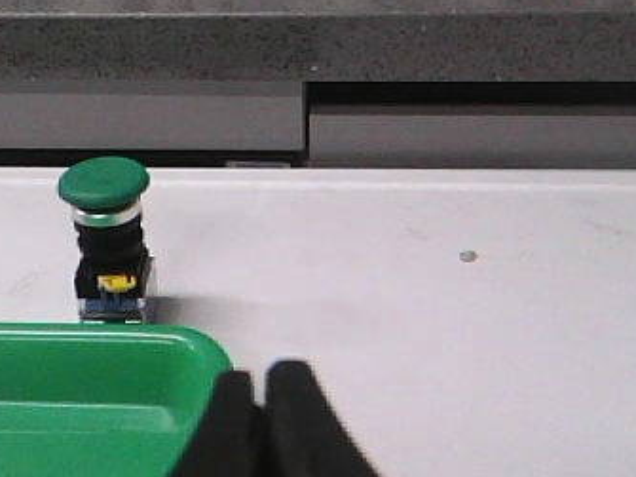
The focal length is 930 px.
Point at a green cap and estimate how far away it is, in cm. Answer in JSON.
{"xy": [105, 183], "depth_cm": 39.0}
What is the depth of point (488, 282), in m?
0.446
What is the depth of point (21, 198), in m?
0.540
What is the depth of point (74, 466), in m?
0.352
